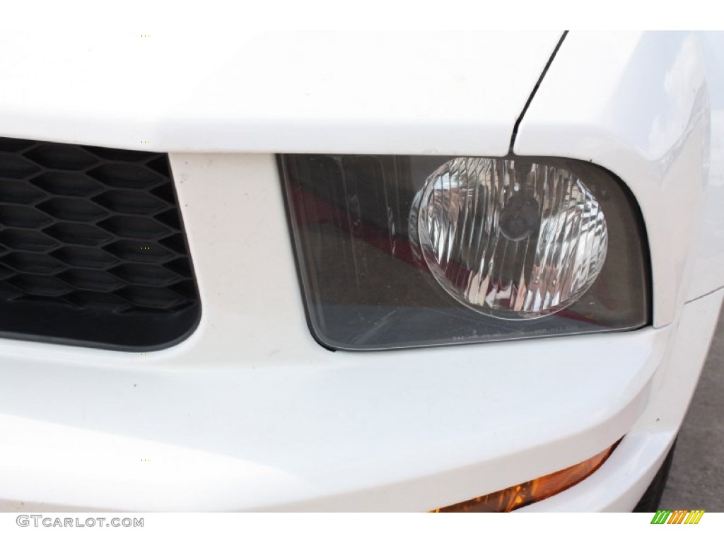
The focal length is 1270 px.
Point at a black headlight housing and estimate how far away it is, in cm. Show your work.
Position in the image: (400, 281)
Edge pixels: (293, 238), (650, 284)
Span in pixels = √((650 − 293)² + (284 − 238)²) = 360 px
Physical span ≈ 34.4 cm
Depth = focal length × physical span ÷ span in pixels = 1270 × 34.4 ÷ 360 = 121.4 cm
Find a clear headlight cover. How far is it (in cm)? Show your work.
Position in the image: (462, 247)
Edge pixels: (295, 242), (645, 259)
Span in pixels = √((645 − 295)² + (259 − 242)²) = 350 px
Physical span ≈ 33.4 cm
Depth = focal length × physical span ÷ span in pixels = 1270 × 33.4 ÷ 350 = 121.2 cm
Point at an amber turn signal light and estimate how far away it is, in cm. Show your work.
Position in the image: (531, 488)
Edge pixels: (432, 512), (619, 442)
Span in pixels = √((619 − 432)² + (512 − 442)²) = 200 px
Physical span ≈ 19.4 cm
Depth = focal length × physical span ÷ span in pixels = 1270 × 19.4 ÷ 200 = 123.2 cm
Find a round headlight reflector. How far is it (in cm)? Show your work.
Position in the image: (510, 235)
Edge pixels: (413, 209), (604, 260)
Span in pixels = √((604 − 413)² + (260 − 209)²) = 198 px
Physical span ≈ 18.7 cm
Depth = focal length × physical span ÷ span in pixels = 1270 × 18.7 ÷ 198 = 119.9 cm
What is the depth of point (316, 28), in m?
1.153
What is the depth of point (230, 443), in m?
1.168
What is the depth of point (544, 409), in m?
1.173
